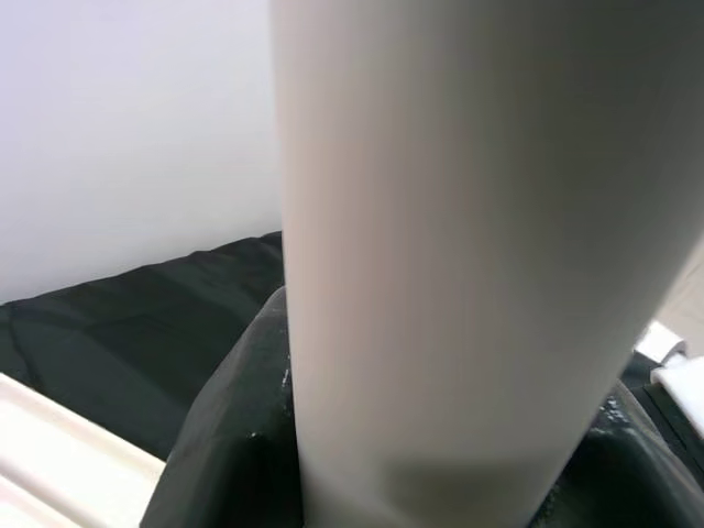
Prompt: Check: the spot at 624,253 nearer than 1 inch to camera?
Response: Nope.

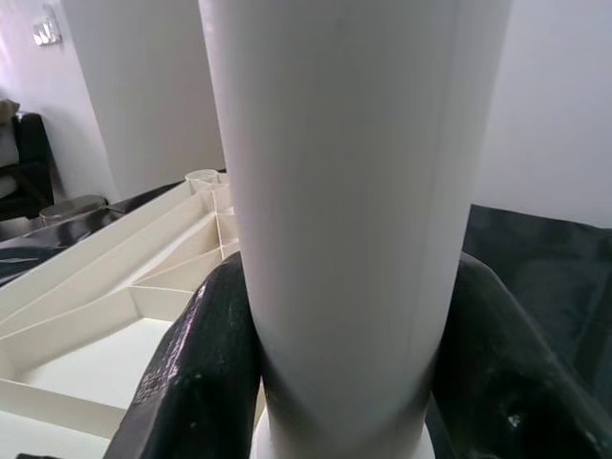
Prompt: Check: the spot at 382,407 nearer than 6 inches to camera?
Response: Yep.

